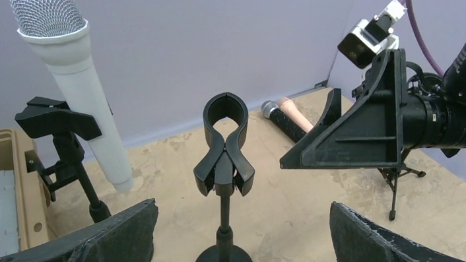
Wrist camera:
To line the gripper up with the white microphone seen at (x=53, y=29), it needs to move 15.0 centimetres left.
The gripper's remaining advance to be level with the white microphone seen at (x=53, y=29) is 14.0 centimetres.
